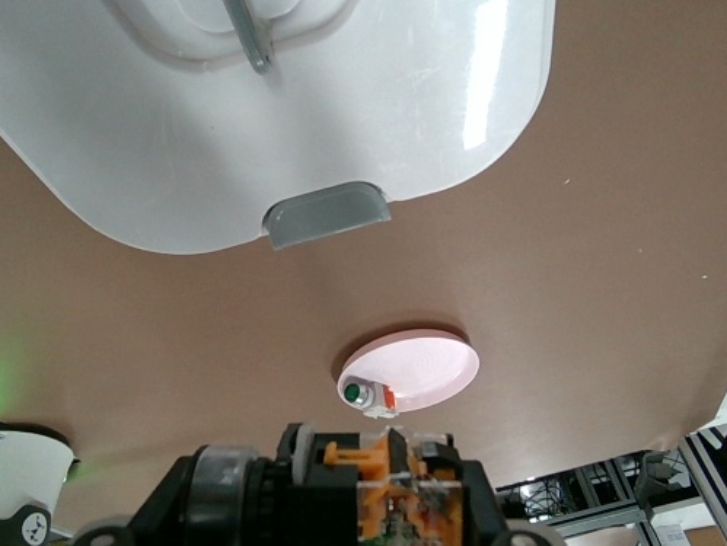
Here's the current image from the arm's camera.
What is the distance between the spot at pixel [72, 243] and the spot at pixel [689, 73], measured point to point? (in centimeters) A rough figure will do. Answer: About 52 centimeters.
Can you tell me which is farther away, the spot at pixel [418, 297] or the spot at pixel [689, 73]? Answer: The spot at pixel [418, 297] is further.
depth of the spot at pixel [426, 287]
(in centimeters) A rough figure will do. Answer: The camera is 60 centimeters from the spot at pixel [426, 287].
